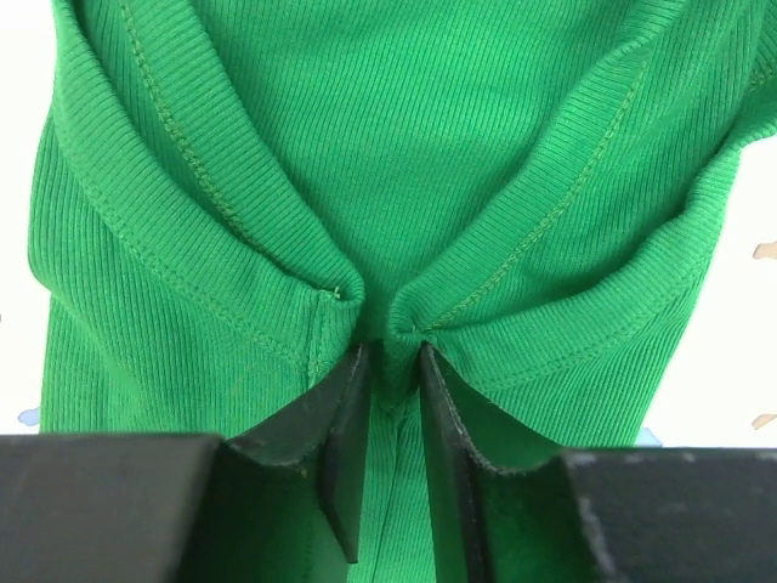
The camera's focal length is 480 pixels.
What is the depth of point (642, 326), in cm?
14.4
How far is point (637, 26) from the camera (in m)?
0.126
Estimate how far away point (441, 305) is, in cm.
14.5
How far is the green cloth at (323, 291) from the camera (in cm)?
14.0
